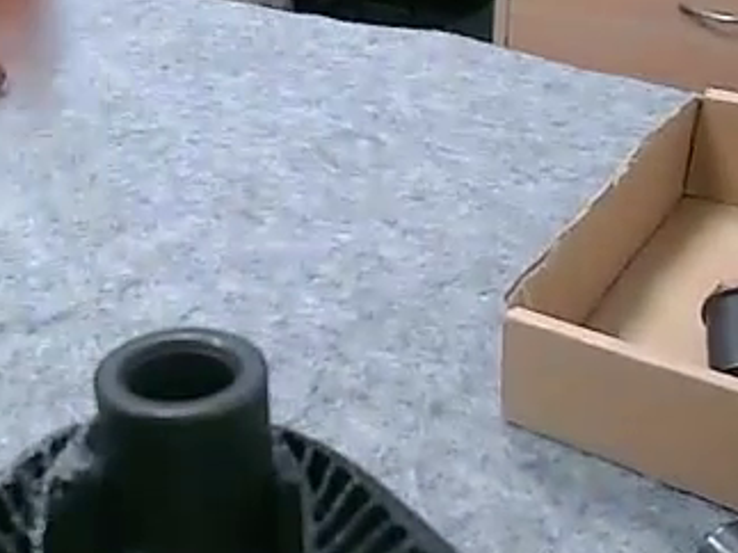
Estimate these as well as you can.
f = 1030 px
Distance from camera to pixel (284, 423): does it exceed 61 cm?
no
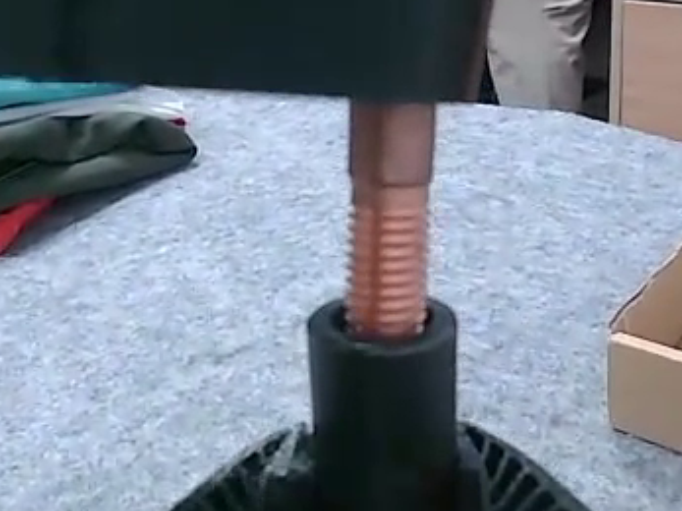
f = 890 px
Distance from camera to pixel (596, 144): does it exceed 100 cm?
no
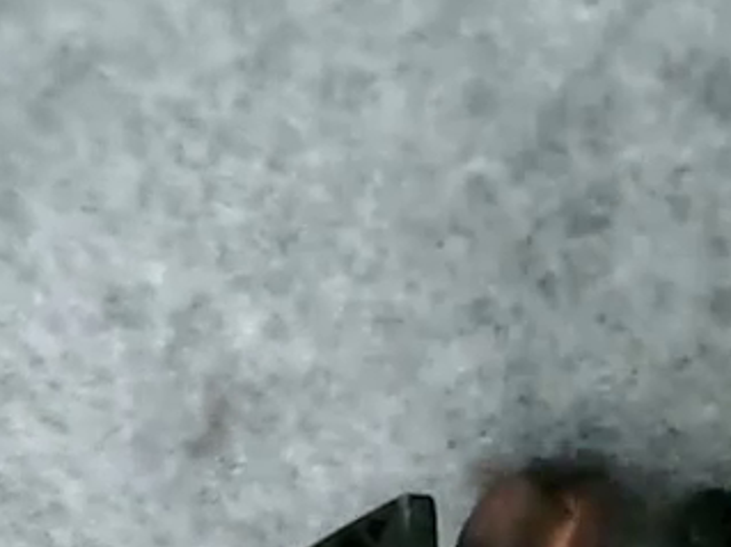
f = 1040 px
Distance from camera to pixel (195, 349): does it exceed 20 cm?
no
